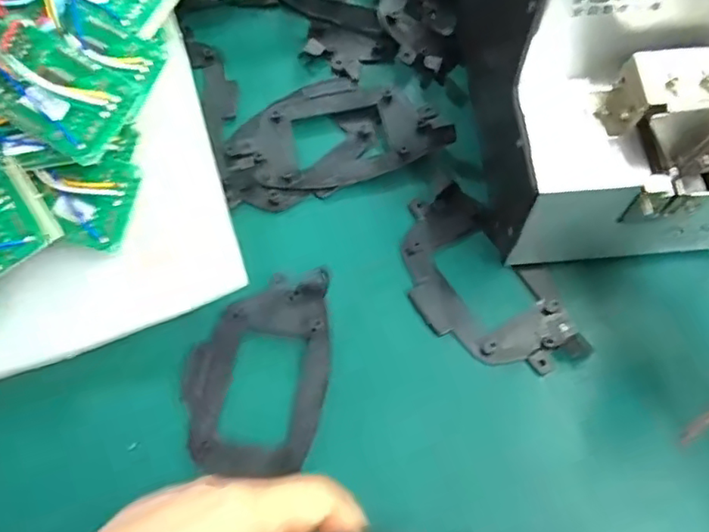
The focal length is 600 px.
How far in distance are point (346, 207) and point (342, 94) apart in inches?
3.04

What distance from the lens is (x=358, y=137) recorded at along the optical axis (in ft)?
1.19

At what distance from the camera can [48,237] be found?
0.994 feet

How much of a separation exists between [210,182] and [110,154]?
0.182ft

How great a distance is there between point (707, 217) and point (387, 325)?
0.17 metres

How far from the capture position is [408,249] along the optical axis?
32.7 centimetres

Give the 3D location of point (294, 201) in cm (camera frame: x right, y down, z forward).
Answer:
(-3.4, -3.6, 34.5)

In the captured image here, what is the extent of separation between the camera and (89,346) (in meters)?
0.30

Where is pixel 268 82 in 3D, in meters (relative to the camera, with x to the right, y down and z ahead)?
(-0.054, -0.114, 0.384)

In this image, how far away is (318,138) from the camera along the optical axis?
364 millimetres

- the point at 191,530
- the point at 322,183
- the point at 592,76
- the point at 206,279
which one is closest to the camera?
the point at 191,530

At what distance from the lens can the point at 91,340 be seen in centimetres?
30.4

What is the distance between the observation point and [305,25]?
403mm

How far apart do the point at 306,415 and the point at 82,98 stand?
0.629 ft

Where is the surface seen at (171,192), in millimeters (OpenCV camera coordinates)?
(-94, -37, 316)

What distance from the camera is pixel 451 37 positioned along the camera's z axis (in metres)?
0.39

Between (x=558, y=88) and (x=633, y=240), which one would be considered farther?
(x=633, y=240)

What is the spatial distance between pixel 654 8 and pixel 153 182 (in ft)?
0.80

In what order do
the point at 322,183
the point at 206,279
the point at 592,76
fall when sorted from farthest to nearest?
the point at 322,183 > the point at 206,279 > the point at 592,76

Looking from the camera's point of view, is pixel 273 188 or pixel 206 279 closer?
pixel 206 279

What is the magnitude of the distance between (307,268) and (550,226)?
0.13 metres

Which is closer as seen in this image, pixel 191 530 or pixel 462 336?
pixel 191 530

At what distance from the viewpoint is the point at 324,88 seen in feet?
1.23
